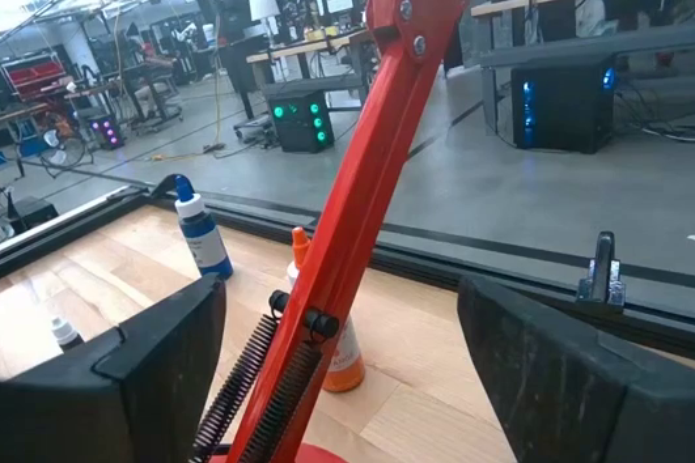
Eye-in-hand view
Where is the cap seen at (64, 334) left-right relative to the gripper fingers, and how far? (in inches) Left by 9.1 in.
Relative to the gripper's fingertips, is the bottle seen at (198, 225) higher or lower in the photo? Higher.
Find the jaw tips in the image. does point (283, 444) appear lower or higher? Lower.
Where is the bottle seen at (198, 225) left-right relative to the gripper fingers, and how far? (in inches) Left by 4.8 in.
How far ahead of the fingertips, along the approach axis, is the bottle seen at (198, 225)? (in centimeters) Around 30.7 cm.
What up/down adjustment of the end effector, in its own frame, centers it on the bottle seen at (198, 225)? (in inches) Down by 3.6 in.
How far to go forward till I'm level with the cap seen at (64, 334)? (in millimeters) Around 230 mm.
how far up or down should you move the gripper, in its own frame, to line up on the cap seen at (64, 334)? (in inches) Down by 6.6 in.
